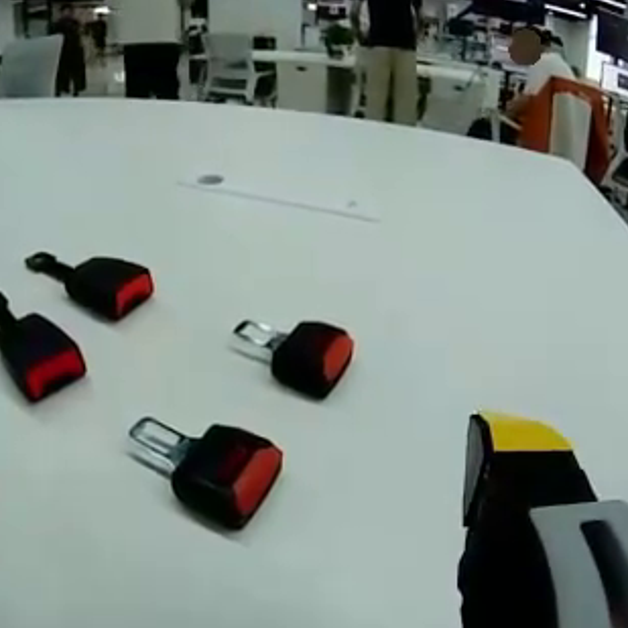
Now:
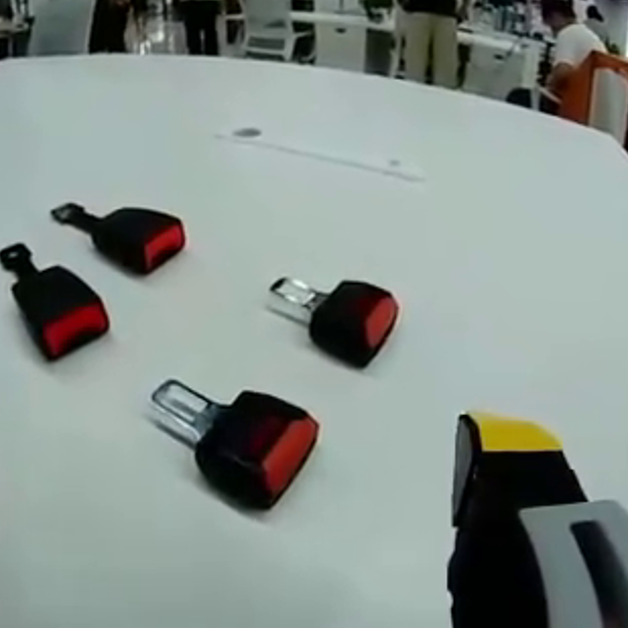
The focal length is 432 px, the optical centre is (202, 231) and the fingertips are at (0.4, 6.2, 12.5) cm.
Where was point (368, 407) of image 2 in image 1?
[330, 435]
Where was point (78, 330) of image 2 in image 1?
[57, 374]
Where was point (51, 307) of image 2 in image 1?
[31, 353]
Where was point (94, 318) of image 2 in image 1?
[71, 362]
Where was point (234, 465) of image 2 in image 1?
[207, 490]
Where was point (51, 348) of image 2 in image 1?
[33, 391]
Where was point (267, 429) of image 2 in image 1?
[235, 457]
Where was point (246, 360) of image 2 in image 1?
[213, 397]
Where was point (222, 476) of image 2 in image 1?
[197, 500]
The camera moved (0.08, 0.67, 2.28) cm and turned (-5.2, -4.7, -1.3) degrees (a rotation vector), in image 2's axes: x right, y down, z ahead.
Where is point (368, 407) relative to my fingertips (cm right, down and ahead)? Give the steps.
In image 1: (330, 435)
Lens distortion: too large to triangulate
Estimated depth ≈ 22.0 cm
Right of the camera ≈ 9.6 cm
Down from the camera ≈ 10.1 cm
From the fingertips = (right, down, depth) − fingertips = (9.6, 10.1, 22.0) − (0.4, 6.2, 12.5) = (9.2, 3.9, 9.5) cm
Between the fingers? no
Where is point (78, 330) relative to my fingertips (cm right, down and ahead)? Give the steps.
In image 1: (57, 374)
Lens distortion: too large to triangulate
Estimated depth ≈ 26.5 cm
Right of the camera ≈ -8.0 cm
Down from the camera ≈ 6.4 cm
From the fingertips = (right, down, depth) − fingertips = (-8.0, 6.4, 26.5) − (0.4, 6.2, 12.5) = (-8.4, 0.2, 14.0) cm
Between the fingers? no
